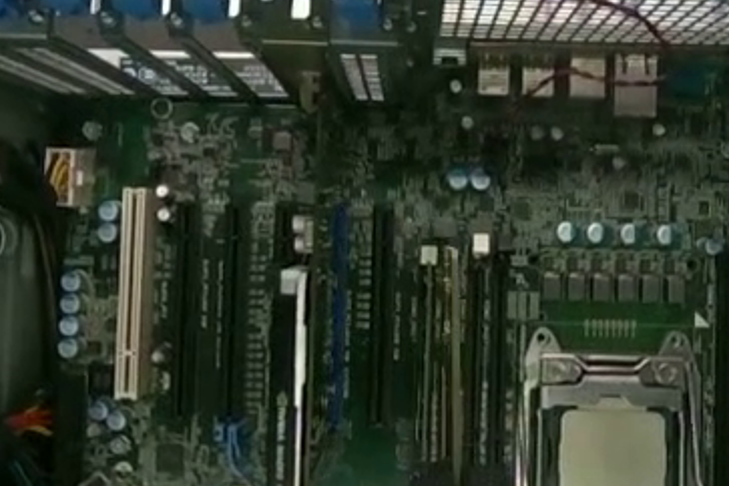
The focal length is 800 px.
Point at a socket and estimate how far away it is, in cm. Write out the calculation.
Position in the image: (611, 454)
Endpoints: (521, 439), (699, 439)
Size in pixels = 699 - 521 = 178 px
Real size ≈ 7.3 cm
Distance = focal length * real size / size in pixels = 800 * 7.3 / 178 = 32.8 cm
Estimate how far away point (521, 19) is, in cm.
27.4
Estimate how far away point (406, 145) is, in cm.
33.8
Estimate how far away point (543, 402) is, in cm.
32.5
